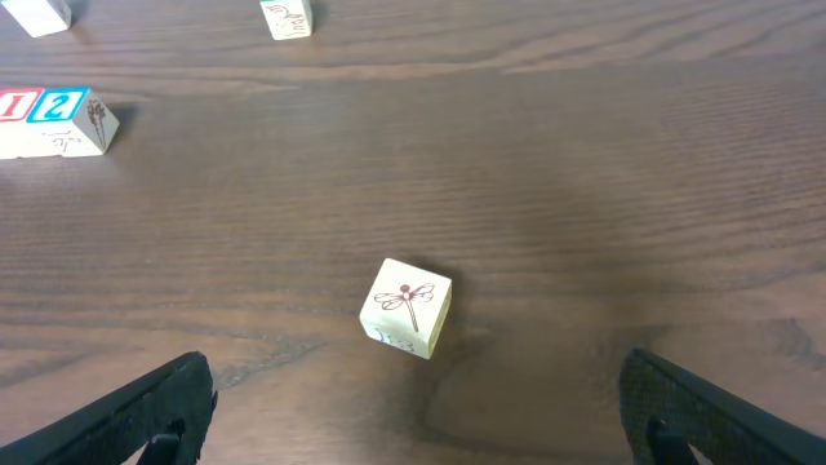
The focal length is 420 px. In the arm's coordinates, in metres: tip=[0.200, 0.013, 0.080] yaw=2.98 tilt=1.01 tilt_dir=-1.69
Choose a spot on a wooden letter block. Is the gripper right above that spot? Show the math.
Wooden letter block: pixel (72, 122)
Where the gripper would land: (426, 437)
Error right in the picture ≈ -0.206 m
Error up in the picture ≈ 0.165 m
Picture right, in the arm's axes = (cos(yaw), sin(yaw)) = (cos(2.98), sin(2.98)) = (-0.987, 0.161)
Picture up, in the arm's axes = (-sin(yaw), cos(yaw)) = (-0.161, -0.987)
Move = error right × picture right + error up × picture up = -0.206 × (-0.987, 0.161) + 0.165 × (-0.161, -0.987) = (0.177, -0.196) m
New position = tip + move = (0.200, 0.013) + (0.177, -0.196) = (0.377, -0.183) m
Length of the move = √(0.177² + (-0.196)²) = 0.264 m
Lined up (within 0.02 m)? 0.264 ≥ 0.02, so no
